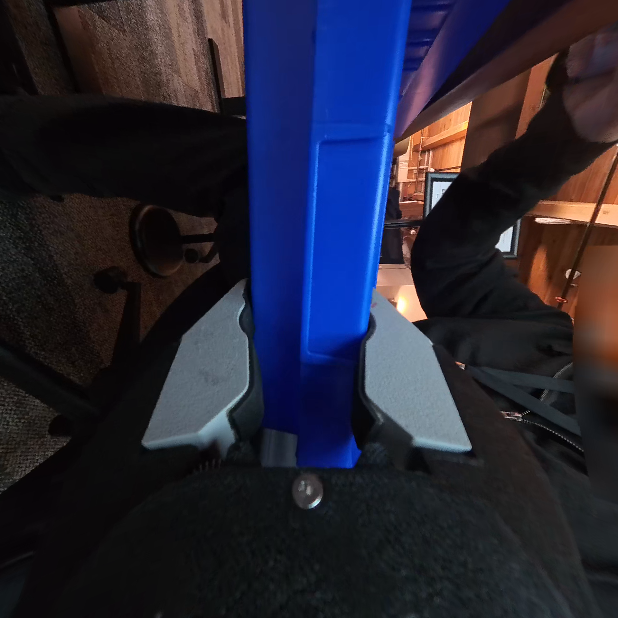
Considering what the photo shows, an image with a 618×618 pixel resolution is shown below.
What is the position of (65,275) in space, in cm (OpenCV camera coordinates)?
(-54.8, -7.6, 58.3)

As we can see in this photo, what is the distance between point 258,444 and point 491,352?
1.067ft

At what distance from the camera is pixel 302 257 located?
92 millimetres

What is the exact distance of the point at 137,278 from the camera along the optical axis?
797 mm

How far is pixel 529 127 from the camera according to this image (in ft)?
0.918

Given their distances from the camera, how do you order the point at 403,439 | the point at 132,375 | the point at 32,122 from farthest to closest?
the point at 32,122 > the point at 132,375 > the point at 403,439

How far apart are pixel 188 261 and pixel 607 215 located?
3.635 meters

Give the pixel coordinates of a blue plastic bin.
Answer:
[317,200]

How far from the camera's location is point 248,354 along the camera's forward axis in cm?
8.5

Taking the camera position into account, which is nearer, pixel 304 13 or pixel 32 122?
pixel 304 13

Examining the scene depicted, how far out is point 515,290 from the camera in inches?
16.04

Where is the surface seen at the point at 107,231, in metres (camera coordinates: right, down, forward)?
(-0.540, -0.207, 0.695)

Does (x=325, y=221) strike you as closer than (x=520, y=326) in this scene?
Yes

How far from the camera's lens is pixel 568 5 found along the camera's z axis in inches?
3.79

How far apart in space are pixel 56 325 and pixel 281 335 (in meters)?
0.701

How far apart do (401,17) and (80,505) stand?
13.2cm

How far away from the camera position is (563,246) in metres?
3.120

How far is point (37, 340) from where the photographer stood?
1.729 feet
